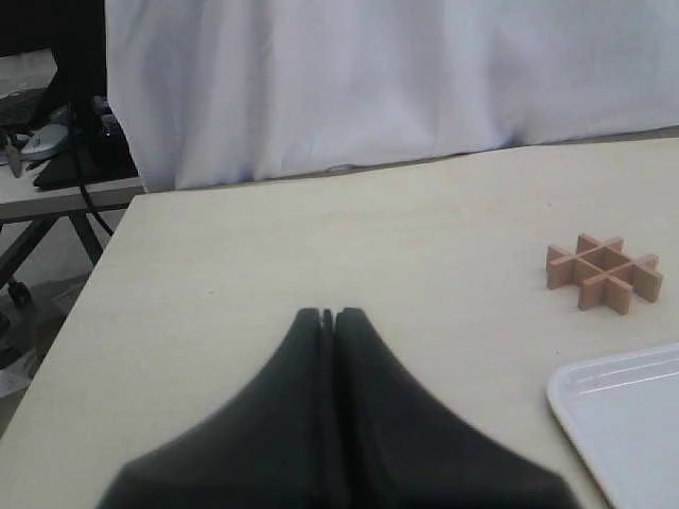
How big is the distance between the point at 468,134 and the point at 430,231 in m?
0.207

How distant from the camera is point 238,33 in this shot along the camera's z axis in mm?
585

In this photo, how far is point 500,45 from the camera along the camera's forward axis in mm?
630

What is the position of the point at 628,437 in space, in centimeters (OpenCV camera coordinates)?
(17.1, 12.1, 31.0)

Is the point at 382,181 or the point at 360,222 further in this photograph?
the point at 382,181

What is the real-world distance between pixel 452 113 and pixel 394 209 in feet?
0.552

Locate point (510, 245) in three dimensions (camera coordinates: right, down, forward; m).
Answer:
(0.166, 0.014, 0.502)

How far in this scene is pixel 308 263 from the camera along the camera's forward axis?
0.515 metres

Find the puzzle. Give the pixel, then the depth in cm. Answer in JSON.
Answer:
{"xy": [604, 274], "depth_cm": 41.1}

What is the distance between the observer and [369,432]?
67 mm

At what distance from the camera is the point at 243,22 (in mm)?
580

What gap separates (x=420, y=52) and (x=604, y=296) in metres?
0.355

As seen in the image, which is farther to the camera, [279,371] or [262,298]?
[262,298]

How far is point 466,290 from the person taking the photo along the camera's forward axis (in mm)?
450

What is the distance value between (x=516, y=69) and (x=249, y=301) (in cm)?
43.4

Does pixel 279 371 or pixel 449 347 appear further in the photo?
pixel 449 347

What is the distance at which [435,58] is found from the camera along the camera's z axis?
628mm

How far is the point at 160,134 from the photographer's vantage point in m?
0.665
